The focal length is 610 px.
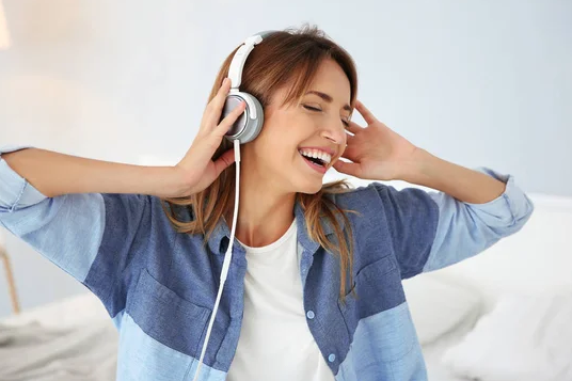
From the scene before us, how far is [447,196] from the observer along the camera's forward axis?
51.6 inches

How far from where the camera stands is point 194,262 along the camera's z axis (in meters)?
1.14

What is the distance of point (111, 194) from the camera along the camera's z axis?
1.07 metres

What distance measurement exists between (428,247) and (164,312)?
0.56 meters

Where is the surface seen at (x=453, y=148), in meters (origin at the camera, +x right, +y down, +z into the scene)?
(0.56, -0.14, 2.02)

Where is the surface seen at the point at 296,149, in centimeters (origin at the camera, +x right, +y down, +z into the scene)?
(2, -7, 112)

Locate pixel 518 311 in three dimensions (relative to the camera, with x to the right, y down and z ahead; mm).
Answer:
(626, 325, 1644)

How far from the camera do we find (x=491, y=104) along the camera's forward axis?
1918 mm

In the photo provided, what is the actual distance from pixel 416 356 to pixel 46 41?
9.21 ft

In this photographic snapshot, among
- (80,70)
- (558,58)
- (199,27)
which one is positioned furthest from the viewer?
(80,70)

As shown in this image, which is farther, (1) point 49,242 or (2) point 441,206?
(2) point 441,206

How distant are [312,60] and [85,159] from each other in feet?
1.49

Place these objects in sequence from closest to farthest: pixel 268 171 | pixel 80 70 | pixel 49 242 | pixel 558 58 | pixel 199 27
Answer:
pixel 49 242 → pixel 268 171 → pixel 558 58 → pixel 199 27 → pixel 80 70

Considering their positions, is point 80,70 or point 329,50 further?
point 80,70

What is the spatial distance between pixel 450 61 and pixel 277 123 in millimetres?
1041

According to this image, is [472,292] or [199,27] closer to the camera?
[472,292]

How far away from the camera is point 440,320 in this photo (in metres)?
1.78

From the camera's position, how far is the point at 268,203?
3.99 feet

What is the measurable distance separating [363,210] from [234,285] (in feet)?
1.01

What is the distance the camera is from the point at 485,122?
1943 millimetres

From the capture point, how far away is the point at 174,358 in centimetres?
108

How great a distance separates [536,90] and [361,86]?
0.60 metres

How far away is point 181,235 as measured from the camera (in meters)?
1.15
